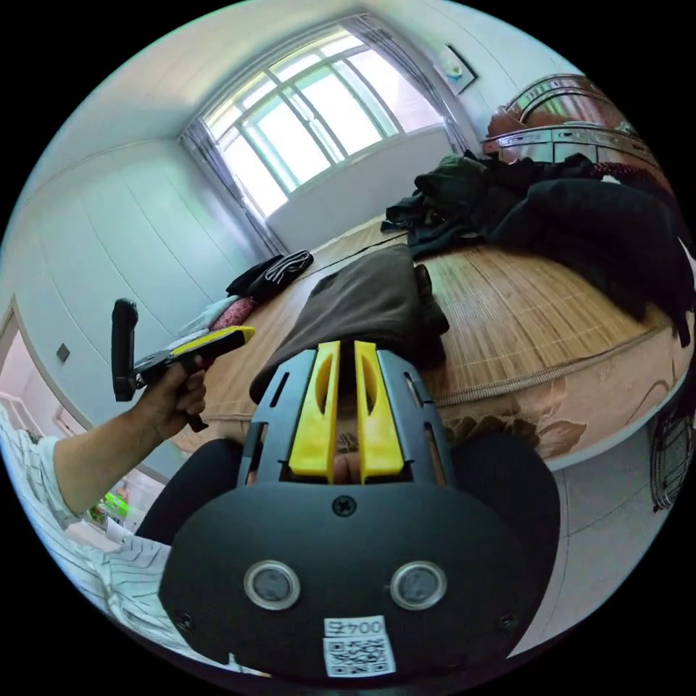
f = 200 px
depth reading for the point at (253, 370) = 0.56 m
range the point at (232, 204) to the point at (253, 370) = 2.95 m
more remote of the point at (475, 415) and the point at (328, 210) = The point at (328, 210)
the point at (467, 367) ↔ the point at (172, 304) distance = 2.33 m
